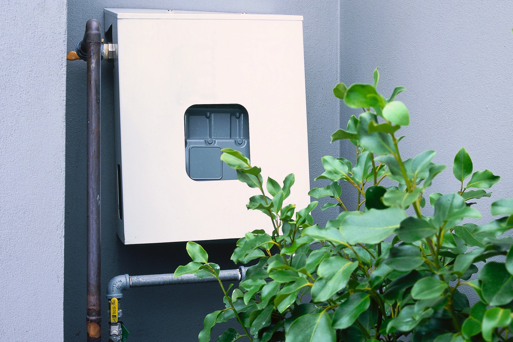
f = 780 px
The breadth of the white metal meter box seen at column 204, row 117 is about 0.45 metres.
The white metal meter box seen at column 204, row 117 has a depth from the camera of 1.86 metres.
